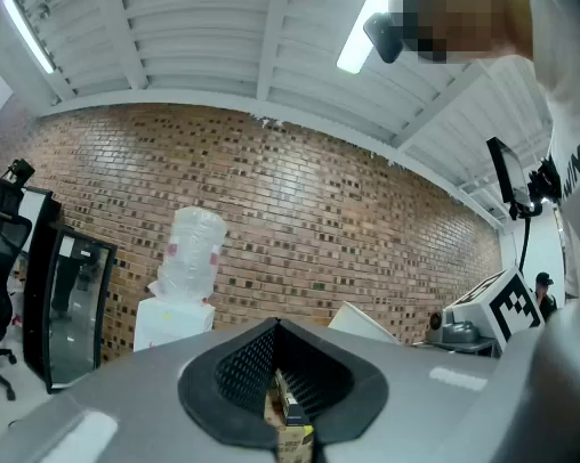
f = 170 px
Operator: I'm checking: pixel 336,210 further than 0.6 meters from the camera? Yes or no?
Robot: yes
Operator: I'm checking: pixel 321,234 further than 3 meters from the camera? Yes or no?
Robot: no
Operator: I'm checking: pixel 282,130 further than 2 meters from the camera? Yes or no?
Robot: no
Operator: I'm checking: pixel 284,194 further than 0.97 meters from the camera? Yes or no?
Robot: yes
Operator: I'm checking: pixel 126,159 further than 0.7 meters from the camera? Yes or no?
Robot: yes
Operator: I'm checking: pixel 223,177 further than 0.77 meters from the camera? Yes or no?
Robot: yes
